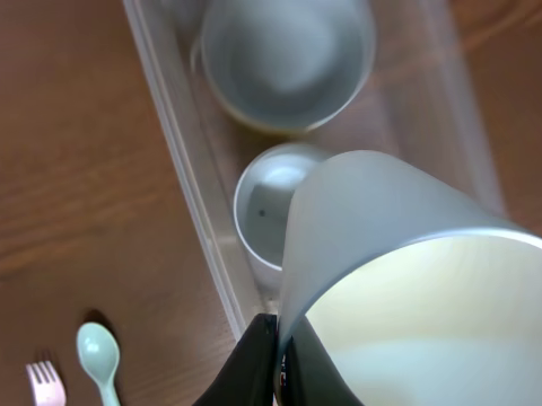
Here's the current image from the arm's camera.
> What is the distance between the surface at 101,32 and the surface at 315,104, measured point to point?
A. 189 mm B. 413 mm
A
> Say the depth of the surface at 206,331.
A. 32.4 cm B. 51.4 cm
A
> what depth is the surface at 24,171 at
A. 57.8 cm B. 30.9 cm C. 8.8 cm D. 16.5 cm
B
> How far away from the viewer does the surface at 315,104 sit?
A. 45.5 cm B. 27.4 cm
B
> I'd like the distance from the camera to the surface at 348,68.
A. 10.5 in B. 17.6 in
A
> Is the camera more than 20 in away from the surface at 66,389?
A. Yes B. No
B
